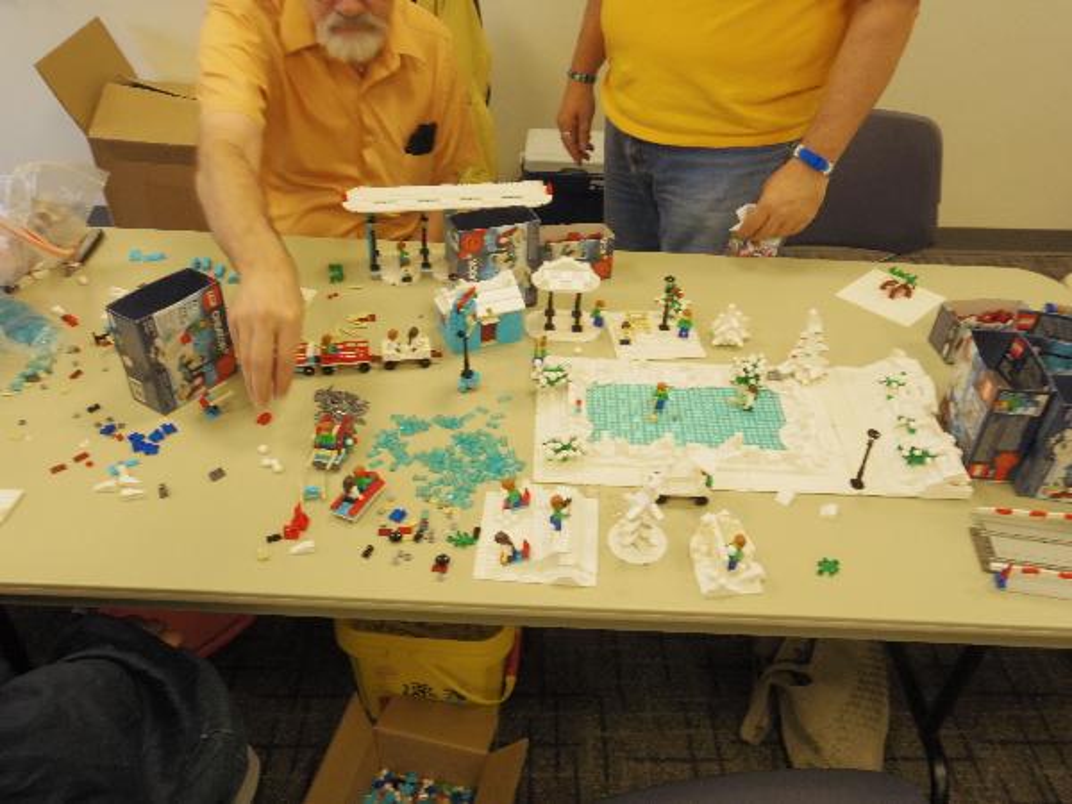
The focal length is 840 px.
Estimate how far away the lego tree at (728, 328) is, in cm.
123.0
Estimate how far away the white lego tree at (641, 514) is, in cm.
88.4
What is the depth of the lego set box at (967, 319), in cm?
121.6
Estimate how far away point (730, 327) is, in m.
1.202
